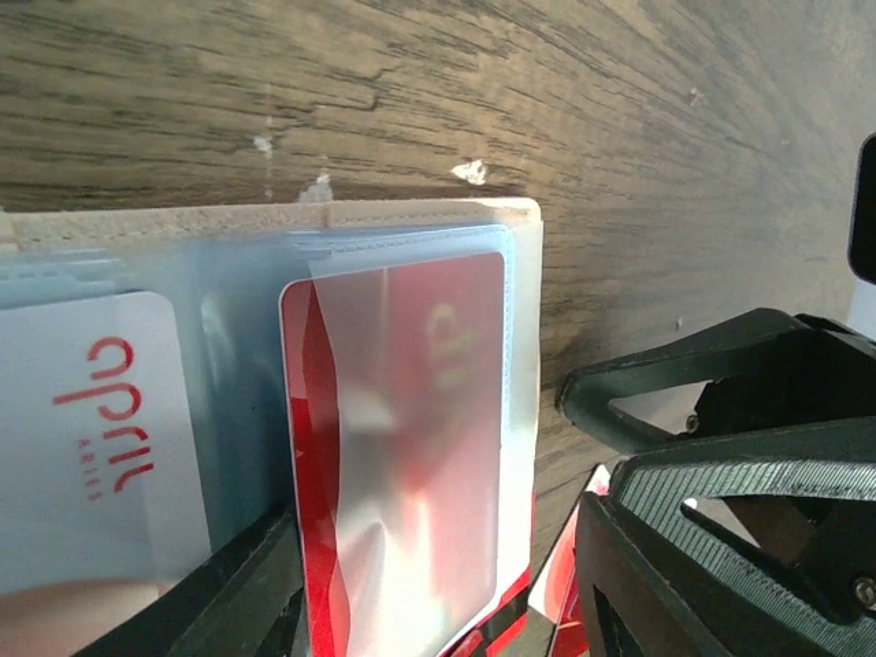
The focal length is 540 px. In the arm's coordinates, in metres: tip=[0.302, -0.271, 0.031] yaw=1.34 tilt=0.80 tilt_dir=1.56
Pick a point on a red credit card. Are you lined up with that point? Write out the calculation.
Red credit card: at (397, 411)
Where the gripper would land if lowered straight down: (393, 496)
Error right in the image ≈ 0.002 m
Error up in the image ≈ 0.017 m
Image right, in the arm's axes = (cos(yaw), sin(yaw)) = (cos(1.34), sin(1.34)) = (0.229, 0.973)
Image up, in the arm's axes = (-sin(yaw), cos(yaw)) = (-0.973, 0.229)
Move = error right × image right + error up × image up = 0.002 × (0.229, 0.973) + 0.017 × (-0.973, 0.229) = (-0.016, 0.006) m
Goal = tip + move = (0.302, -0.271) + (-0.016, 0.006) = (0.286, -0.265) m
Length of the move = √((-0.016)² + 0.006²) = 0.017 m
Lined up (within 0.02 m)? 0.017 < 0.02, so yes
